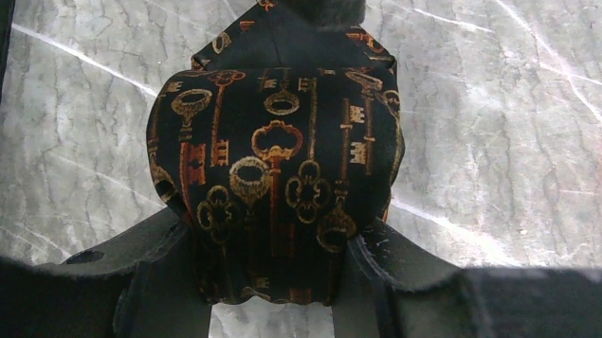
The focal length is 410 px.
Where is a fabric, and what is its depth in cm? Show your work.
Pixel: (276, 139)
Opposite edges: (148, 125), (389, 192)
Span in pixels = sqrt((389 - 148)^2 + (192 - 125)^2) = 250 px
Real span: about 6.0 cm
Depth = focal length * real span / span in pixels = 410 * 6.0 / 250 = 9.8 cm
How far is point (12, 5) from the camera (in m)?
0.18
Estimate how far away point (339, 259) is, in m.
0.09
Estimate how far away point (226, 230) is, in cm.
9.2
